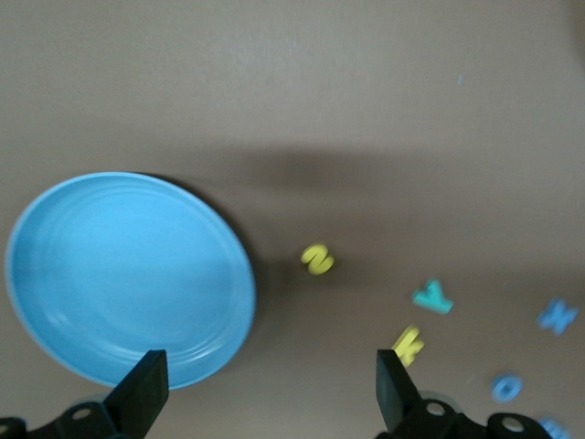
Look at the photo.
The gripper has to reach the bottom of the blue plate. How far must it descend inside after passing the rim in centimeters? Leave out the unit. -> 1.6
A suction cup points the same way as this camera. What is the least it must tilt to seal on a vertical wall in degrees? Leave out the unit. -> 74
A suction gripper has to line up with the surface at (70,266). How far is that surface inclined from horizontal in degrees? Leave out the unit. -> 9
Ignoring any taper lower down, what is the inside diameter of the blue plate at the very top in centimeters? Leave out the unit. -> 18.7
